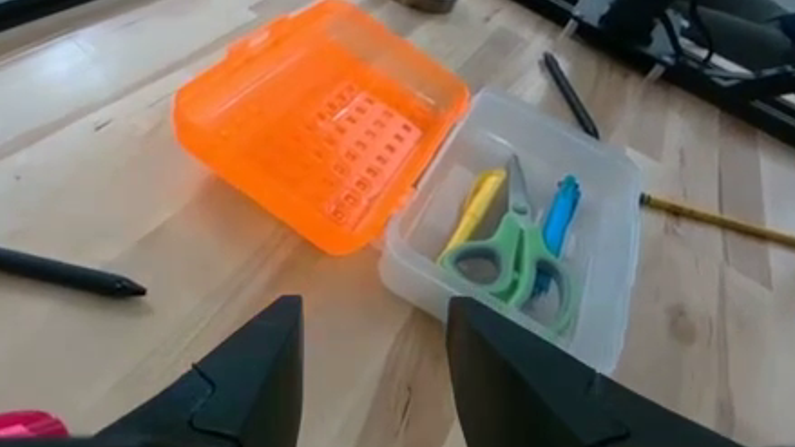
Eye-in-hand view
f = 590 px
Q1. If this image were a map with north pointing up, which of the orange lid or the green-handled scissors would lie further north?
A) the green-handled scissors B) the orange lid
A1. B

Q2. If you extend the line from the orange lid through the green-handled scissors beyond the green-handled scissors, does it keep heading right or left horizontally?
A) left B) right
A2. B

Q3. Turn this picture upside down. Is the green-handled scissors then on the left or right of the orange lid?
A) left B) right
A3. A

